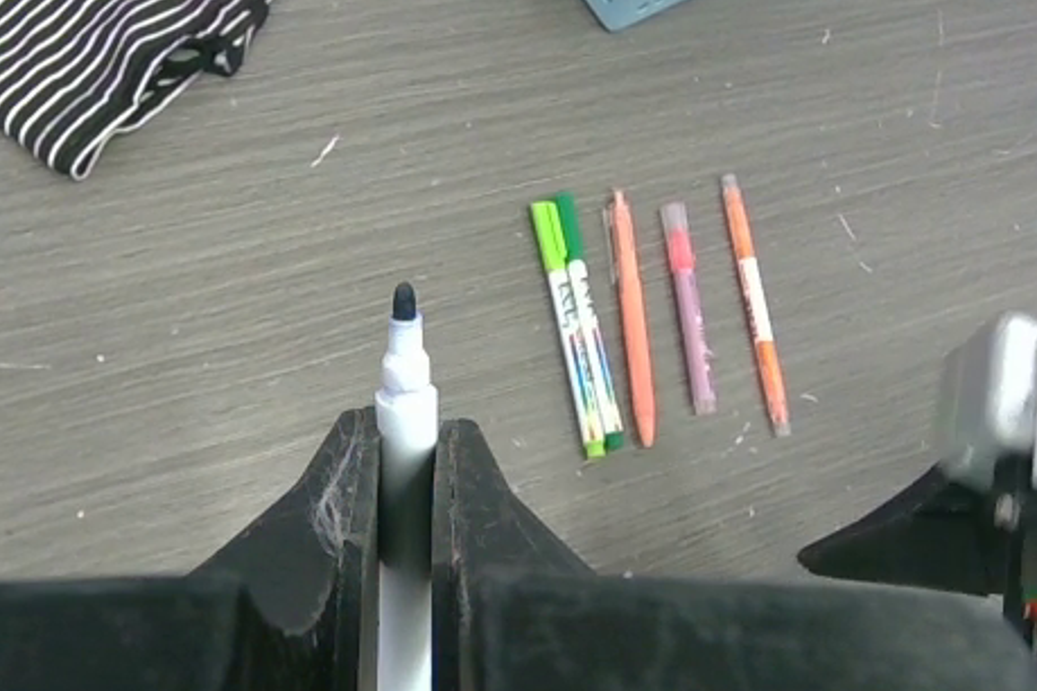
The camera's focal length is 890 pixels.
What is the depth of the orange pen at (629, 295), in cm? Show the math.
True size ≈ 14.2 cm
Endpoints: (614, 190), (651, 443)
Size in the image = √((651 − 614)² + (443 − 190)²) = 256 px
Depth = focal length × true size / size in the image = 890 × 14.2 / 256 = 49.4 cm
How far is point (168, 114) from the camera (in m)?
0.465
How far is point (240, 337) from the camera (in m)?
0.435
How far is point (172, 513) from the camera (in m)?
0.403
